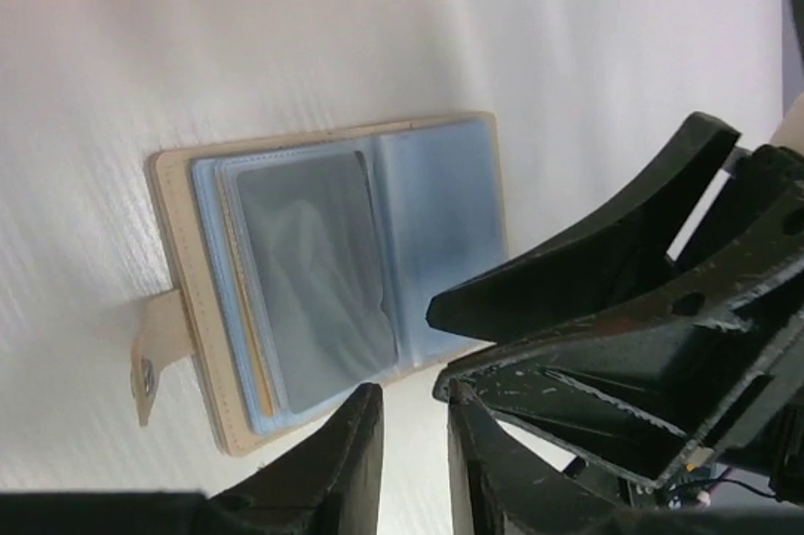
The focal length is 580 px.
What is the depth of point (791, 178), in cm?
17.4
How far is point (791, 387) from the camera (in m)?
0.173
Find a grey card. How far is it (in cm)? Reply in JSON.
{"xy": [306, 280], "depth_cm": 20.9}
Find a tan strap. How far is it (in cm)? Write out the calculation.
Location: (149, 354)
Edge pixels: (131, 357), (184, 357)
Apparent size = 184 - 131 = 53 px
Actual size ≈ 1.6 cm
Depth = focal length · actual size / apparent size = 580 · 1.6 / 53 = 17.5 cm
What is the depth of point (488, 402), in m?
0.193
